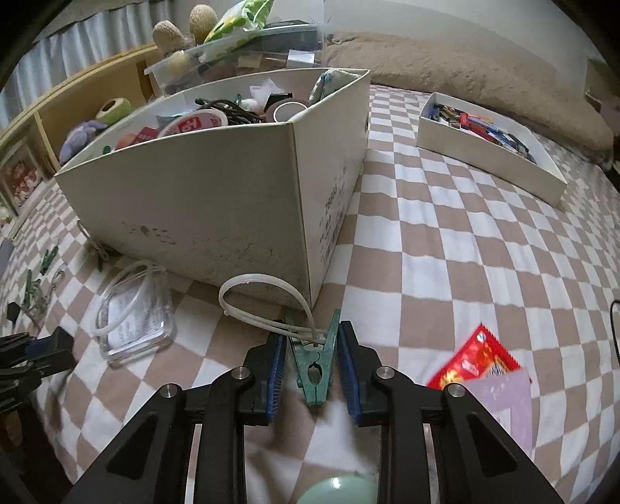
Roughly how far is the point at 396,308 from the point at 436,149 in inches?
11.21

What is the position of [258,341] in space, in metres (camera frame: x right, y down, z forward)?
(-0.033, 0.046, 0.140)

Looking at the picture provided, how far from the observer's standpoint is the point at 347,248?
18.1 cm

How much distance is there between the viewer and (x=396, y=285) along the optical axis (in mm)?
157

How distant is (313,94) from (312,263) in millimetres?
161

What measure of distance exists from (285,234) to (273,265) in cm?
2.6

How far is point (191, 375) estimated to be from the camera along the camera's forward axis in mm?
125

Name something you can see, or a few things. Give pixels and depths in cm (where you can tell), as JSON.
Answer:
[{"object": "shallow white tray", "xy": [492, 147], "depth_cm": 23.5}, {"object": "red packet", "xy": [473, 361], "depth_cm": 11.1}, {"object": "green clothespin", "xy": [315, 365], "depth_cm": 11.1}, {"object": "white shoe box", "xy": [217, 202], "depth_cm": 9.5}, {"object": "white looped cord", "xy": [264, 299]}]

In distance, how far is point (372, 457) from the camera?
91 millimetres

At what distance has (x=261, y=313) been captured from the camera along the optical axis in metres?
0.152

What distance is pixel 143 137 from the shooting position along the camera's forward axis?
15.5cm

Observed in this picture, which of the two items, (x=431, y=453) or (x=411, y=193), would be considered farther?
(x=411, y=193)

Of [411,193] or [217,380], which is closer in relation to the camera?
[217,380]

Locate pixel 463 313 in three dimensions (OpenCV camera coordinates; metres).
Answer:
(0.104, 0.033, 0.138)

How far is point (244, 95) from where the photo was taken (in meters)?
0.271

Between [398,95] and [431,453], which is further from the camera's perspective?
[398,95]

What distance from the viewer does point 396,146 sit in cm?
30.2

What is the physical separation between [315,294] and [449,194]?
0.197 m
